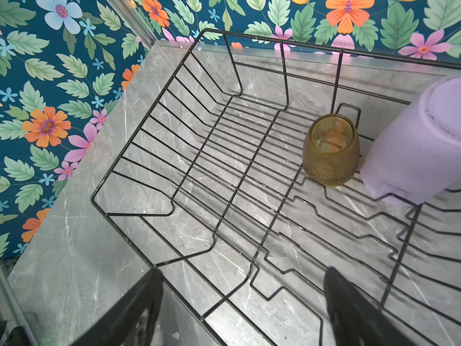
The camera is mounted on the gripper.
Moving the dish rack at pixel [197, 190] so it sits at the lilac tumbler at pixel [447, 133]: farther from the camera, or closer to the camera? Answer: closer
Pretend the robot grabs the lilac tumbler at pixel [447, 133] and brings it to the dish rack at pixel [197, 190]. Does the gripper carry it left or right in the frame? Answer: left
To get the lilac tumbler at pixel [447, 133] onto the dish rack at pixel [197, 190], is the required image direction down or up? Answer: down
